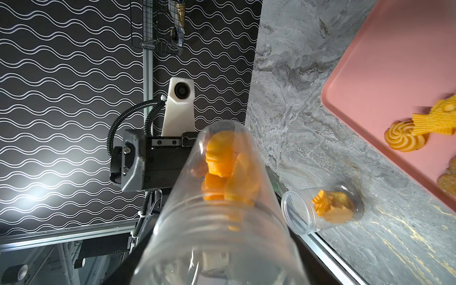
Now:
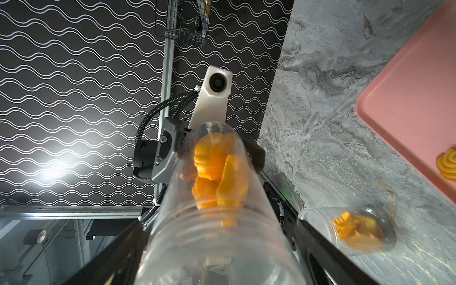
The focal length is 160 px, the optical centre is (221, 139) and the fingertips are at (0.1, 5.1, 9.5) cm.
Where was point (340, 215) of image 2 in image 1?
[316, 194]
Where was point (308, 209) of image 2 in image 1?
[289, 192]
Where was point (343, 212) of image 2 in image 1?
[319, 191]
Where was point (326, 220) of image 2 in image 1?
[305, 200]
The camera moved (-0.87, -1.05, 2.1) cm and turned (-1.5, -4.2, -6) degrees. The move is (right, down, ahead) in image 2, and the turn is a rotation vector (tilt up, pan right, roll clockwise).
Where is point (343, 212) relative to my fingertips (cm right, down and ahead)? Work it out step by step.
Same point in image 1: (319, 191)
Lens distortion: small
Corrected for the turn = (319, 191) rotated by (1.5, 4.2, 6) degrees = (329, 200)
Disparity in x = 329 - 343 = -14 px
Pixels from centre = 329 - 221 = 108 px
Depth = (focal length * move right - pixels from centre * move ahead) / disparity = (160 * (-0.87) - 108 * 2.1) / (-14) = (-139.2 - 226.8) / (-14) = -366 / (-14) = 26.1 cm
Right of the camera ≈ 20.1 cm
Down from the camera ≈ 11.2 cm
Offset = (right, down, depth) - fingertips = (20.1, 11.2, 26.1) - (0.1, 5.1, 9.5) = (20.0, 6.1, 16.6) cm
Is that point where the fingertips would close? no
